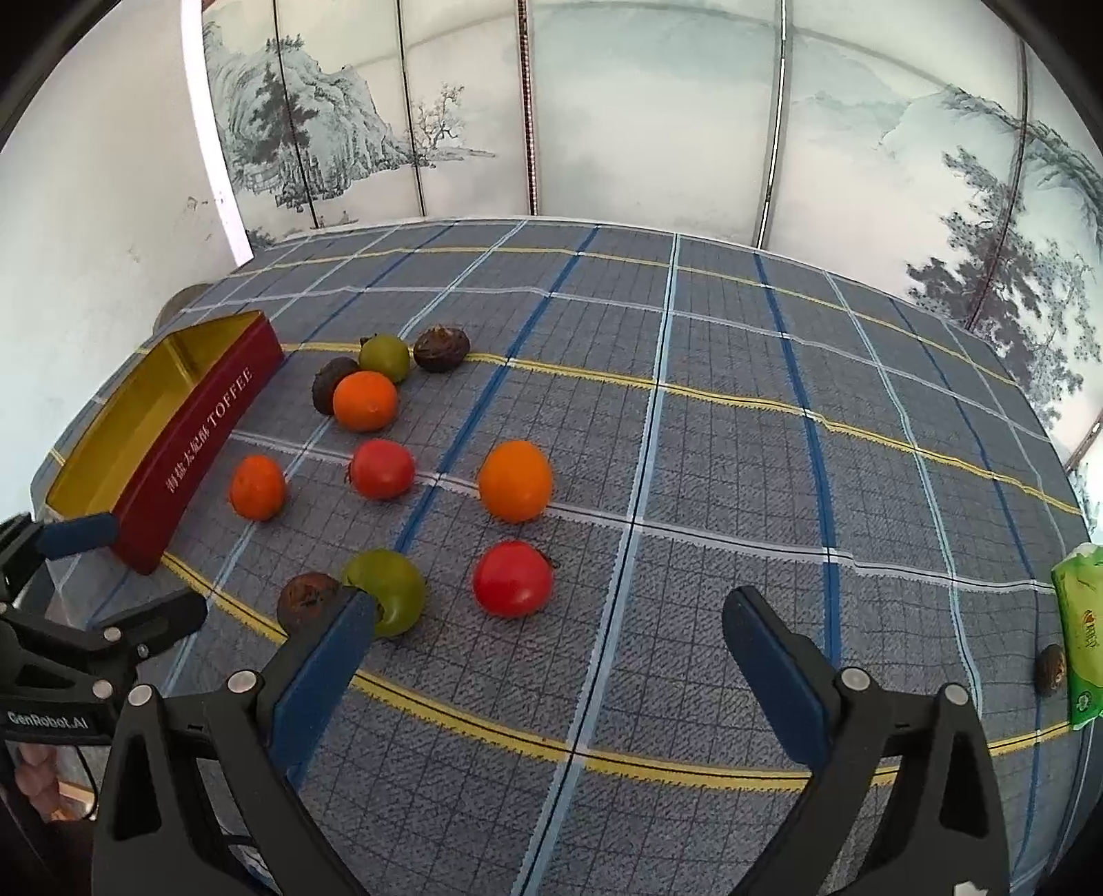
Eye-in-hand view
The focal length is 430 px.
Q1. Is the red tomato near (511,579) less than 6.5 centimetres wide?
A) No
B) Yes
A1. B

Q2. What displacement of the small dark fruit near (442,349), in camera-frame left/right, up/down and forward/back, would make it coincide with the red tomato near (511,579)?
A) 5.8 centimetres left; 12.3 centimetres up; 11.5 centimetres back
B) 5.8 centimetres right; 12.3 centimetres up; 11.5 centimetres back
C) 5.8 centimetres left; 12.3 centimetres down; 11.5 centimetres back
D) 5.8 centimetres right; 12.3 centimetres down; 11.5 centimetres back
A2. D

